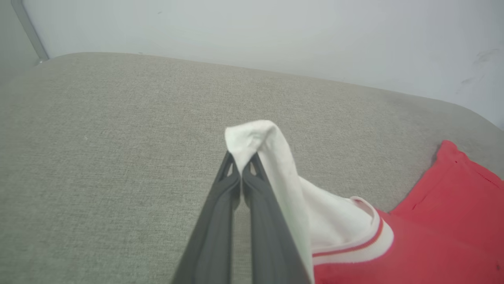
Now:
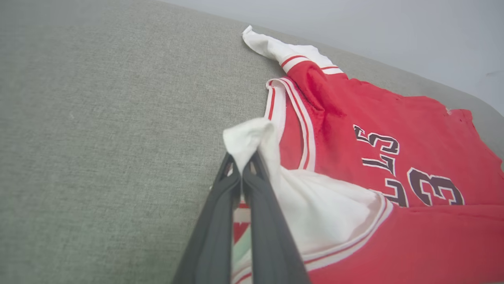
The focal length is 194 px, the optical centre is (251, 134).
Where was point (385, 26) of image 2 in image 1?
[351, 54]
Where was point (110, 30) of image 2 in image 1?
[117, 78]
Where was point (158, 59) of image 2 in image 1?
[154, 95]
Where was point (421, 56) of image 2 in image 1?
[391, 74]
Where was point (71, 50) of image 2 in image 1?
[87, 94]
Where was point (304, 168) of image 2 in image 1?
hidden
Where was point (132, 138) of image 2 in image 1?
[131, 150]
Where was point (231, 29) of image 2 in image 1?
[214, 70]
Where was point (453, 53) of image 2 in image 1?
[420, 67]
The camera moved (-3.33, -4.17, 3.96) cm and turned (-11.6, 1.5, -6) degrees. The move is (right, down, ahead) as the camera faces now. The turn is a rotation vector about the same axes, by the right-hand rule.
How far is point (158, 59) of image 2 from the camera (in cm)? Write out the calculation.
Match in image 1: (154, 95)
Lens distortion: small
Without the rotation = (154, 95) rotated by (11.6, -1.5, 6) degrees = (148, 40)
Disparity in y = 40 − 59 = -19 px
Pixels from centre = 40 − 134 = -94 px
Depth = (focal length × move down − pixels from centre × move ahead) / disparity = (194 × (-4.17) − (-94) × 3.96) / (-19) = (-808.98 − (-372.24)) / (-19) = -436.74 / (-19) = 23.0 cm
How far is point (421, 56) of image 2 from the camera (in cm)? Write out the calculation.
Match in image 1: (391, 74)
Lens distortion: too large to triangulate
Estimated depth ≈ 55.9 cm
